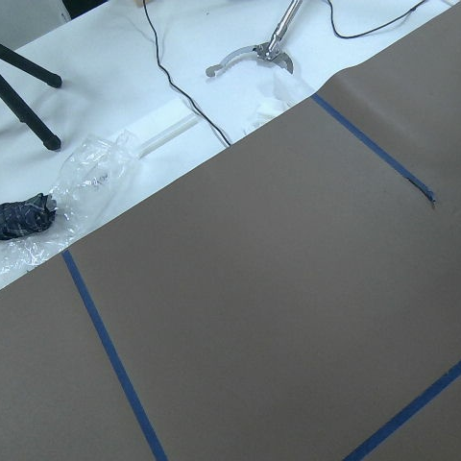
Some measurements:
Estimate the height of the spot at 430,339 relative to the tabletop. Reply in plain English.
Measured up from the tabletop, the spot at 430,339 is at 0 centimeters.
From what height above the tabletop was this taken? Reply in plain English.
The camera is 45 centimeters above the tabletop.
